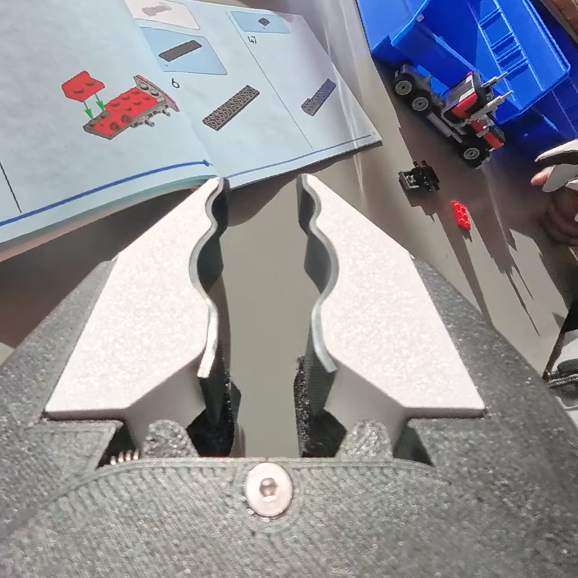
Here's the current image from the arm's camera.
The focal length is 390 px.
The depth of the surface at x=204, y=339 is 0.076 metres.
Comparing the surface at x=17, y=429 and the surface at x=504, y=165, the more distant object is the surface at x=504, y=165.
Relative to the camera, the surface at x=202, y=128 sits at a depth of 0.185 metres.
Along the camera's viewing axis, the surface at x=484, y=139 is 0.392 metres out.
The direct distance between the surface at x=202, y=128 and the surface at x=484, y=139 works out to 0.327 metres.
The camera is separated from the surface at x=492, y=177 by 0.445 metres.
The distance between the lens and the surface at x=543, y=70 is 0.421 metres.
